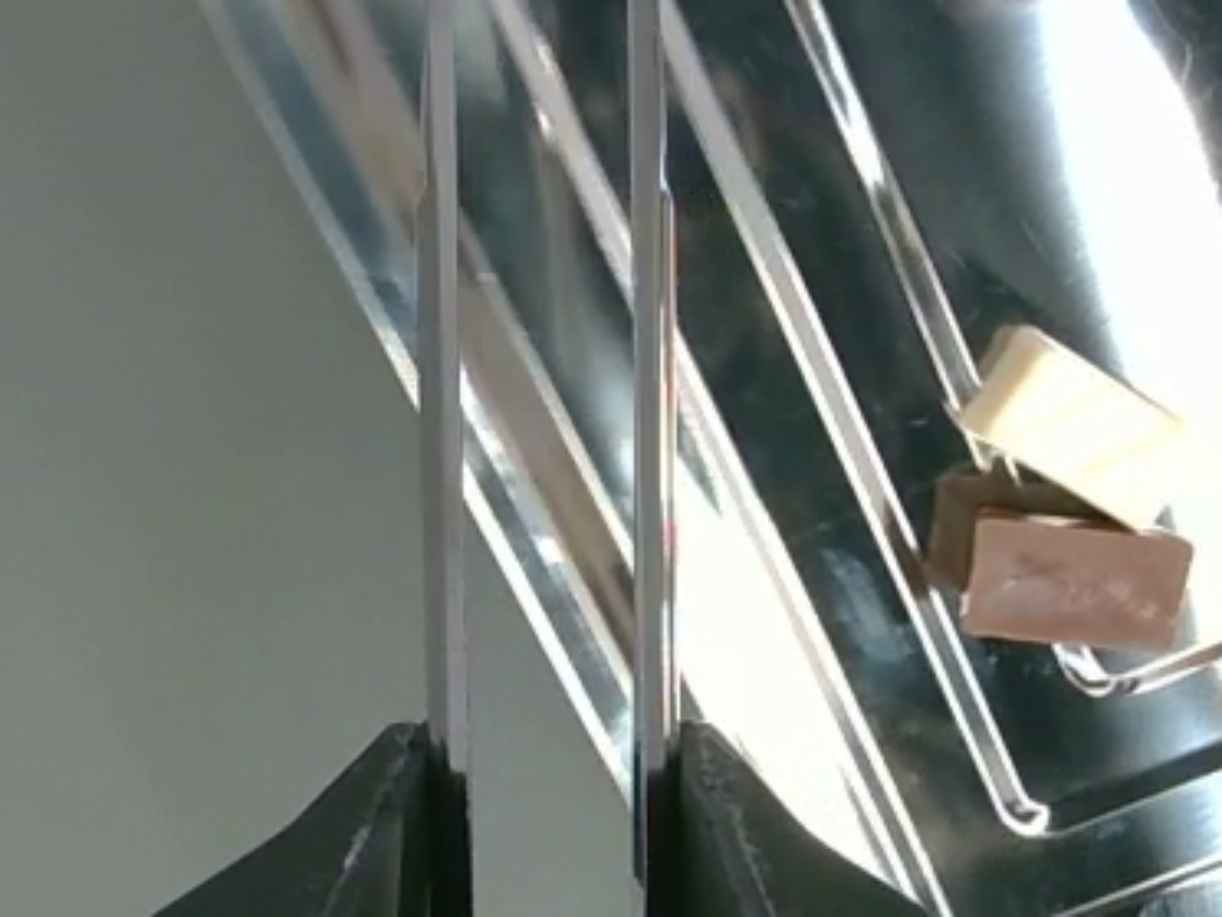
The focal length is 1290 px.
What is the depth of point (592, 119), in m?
0.217
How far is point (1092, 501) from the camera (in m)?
0.216
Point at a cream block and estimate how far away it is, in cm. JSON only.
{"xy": [1049, 409], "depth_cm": 21.0}
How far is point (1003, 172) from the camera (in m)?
0.215
